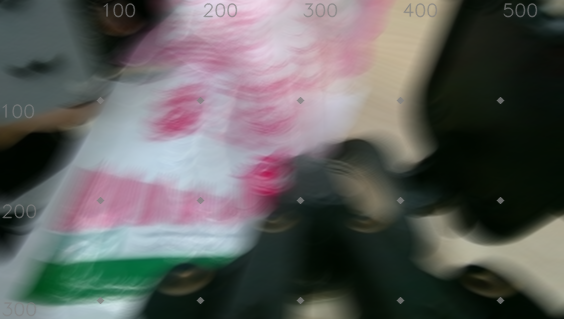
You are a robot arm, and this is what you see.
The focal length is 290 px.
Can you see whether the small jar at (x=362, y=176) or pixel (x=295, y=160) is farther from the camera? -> the small jar at (x=362, y=176)
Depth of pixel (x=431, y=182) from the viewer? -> 5.1 inches
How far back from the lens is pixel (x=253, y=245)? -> 2.5 inches
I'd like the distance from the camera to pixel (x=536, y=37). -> 2.9 inches
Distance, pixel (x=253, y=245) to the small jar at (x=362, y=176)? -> 4.0 inches
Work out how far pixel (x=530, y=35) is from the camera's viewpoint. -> 2.9 inches
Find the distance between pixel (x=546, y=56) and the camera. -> 2.8 inches
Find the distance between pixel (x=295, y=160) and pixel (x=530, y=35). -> 3.0 inches
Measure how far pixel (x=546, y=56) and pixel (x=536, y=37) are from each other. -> 0.2 inches
